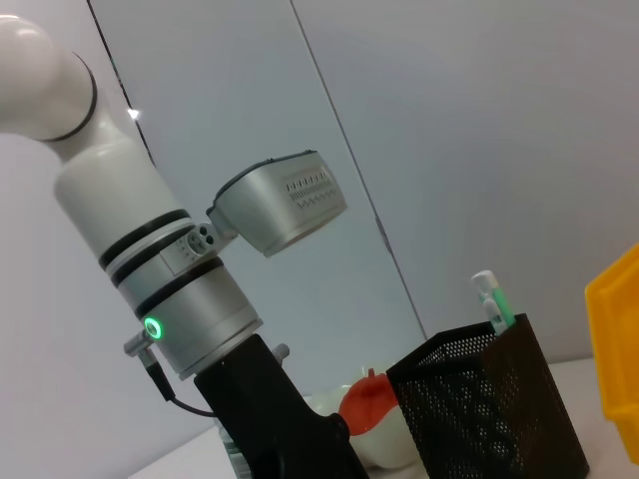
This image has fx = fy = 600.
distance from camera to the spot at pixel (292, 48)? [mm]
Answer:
767 millimeters.
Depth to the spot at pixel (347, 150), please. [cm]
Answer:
74.7 centimeters.
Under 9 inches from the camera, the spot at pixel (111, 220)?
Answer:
Nope.
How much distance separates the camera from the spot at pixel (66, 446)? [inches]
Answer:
33.0 inches.
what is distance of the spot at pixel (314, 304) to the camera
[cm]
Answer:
86.0 centimeters.
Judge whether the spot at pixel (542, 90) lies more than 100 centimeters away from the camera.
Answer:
Nope.
